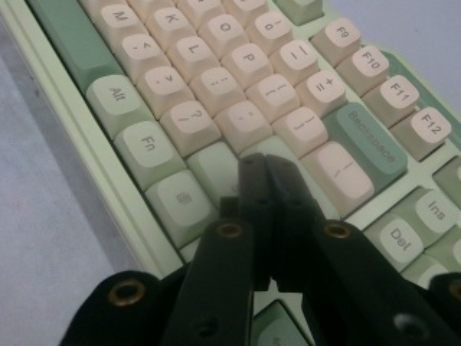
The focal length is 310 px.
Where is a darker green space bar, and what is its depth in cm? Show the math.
Location: (78, 45)
Edge pixels: (56, 48), (92, 26)
Size in the image = √((92 − 56)² + (48 − 26)²) = 42 px
Physical size ≈ 1.6 cm
Distance from the camera = focal length × physical size / size in the image = 310 × 1.6 / 42 = 11.8 cm
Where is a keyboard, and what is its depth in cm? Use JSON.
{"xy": [189, 84], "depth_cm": 12.7}
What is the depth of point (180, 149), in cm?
11.3
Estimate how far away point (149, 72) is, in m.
0.120
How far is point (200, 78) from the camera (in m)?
0.124
